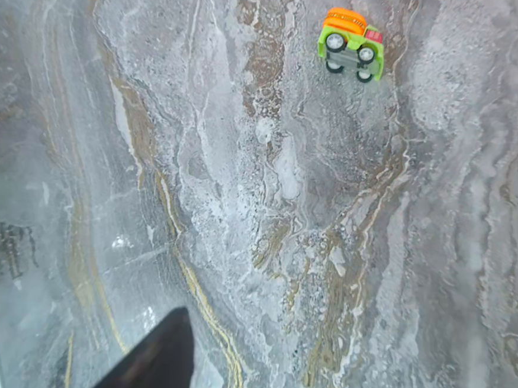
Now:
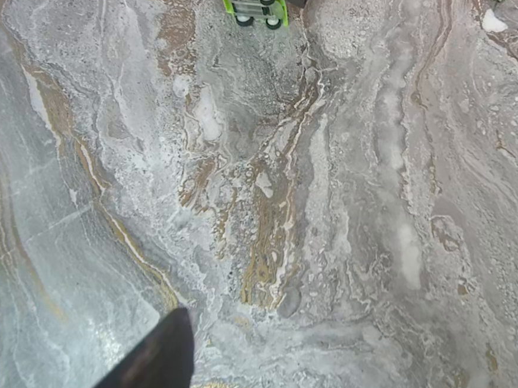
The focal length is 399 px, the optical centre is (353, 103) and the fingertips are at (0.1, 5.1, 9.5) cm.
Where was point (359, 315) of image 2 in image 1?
out of view
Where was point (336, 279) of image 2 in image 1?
[400, 382]
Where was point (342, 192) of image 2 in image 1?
[415, 286]
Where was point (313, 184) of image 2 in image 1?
[387, 270]
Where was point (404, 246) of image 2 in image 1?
[473, 360]
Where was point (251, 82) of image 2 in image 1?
[335, 140]
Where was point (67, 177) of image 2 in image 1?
[146, 212]
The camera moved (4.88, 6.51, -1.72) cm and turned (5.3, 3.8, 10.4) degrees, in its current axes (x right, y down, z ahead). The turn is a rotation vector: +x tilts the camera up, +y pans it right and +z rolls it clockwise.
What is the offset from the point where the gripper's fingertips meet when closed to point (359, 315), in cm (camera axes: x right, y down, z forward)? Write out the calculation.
In image 1: out of view, so can't triangulate
Depth by eye: about 21.9 cm
Right of the camera: about 0.3 cm
Down from the camera: about 10.9 cm
From the fingertips = (right, down, depth) - fingertips = (0.3, 10.9, 21.9) - (0.1, 5.1, 9.5) = (0.2, 5.8, 12.4) cm
Between the fingers? no
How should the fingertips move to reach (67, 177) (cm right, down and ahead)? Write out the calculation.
In image 1: (146, 212)
Lens distortion: small
Corrected for the turn = (146, 212) rotated by (-5.3, -3.8, -10.4) degrees = (132, 299)
Parallax in y = 299 - 177 = 122 px
Pixels from centre = 299 - 103 = 196 px
Depth = (focal length * move down - pixels from centre * move ahead) / parallax = (399 * 6.51 - 196 * (-1.72)) / 122 = (2597.49 - (-337.12)) / 122 = 2934.61 / 122 = 24.1 cm
Right of the camera: about -17.3 cm
Down from the camera: about 4.2 cm
From the fingertips = (right, down, depth) - fingertips = (-17.3, 4.2, 24.1) - (0.1, 5.1, 9.5) = (-17.4, -0.9, 14.6) cm
Between the fingers? no
